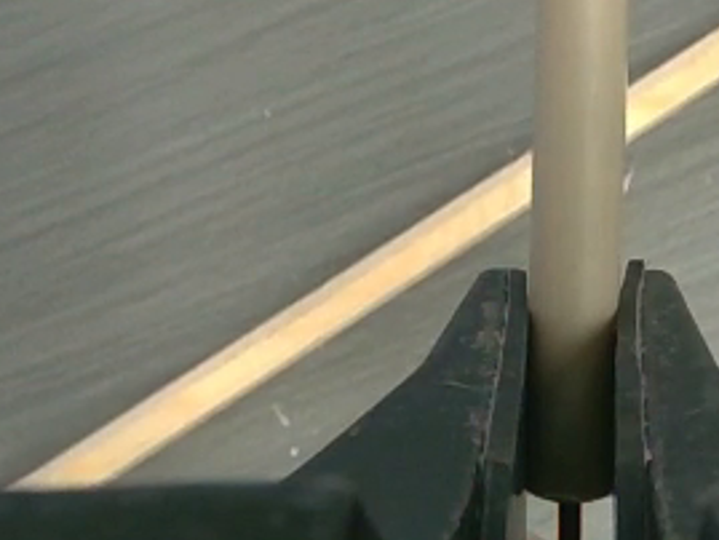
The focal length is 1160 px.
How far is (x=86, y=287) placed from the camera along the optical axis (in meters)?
0.591

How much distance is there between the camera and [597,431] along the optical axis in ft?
0.295

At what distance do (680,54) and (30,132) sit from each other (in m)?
0.323

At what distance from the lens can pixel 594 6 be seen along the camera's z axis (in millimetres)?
116

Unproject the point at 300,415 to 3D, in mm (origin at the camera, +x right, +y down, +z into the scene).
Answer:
(-23, 66, 559)

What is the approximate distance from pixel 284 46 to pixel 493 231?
141 millimetres

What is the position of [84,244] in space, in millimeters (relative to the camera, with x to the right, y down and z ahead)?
(-128, -14, 594)

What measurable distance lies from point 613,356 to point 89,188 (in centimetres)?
51.6

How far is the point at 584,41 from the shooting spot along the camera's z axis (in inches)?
4.60

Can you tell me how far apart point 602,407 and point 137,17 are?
543mm

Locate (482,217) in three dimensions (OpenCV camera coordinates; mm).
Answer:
(58, -24, 526)

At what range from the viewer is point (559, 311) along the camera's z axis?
0.391 feet

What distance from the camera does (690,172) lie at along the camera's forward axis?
52.9cm

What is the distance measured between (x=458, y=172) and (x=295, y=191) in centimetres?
8.0

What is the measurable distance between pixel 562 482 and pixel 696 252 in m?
0.464

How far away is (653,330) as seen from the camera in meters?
0.111

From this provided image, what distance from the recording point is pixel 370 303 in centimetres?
53.8

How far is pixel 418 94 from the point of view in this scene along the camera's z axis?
0.565 metres
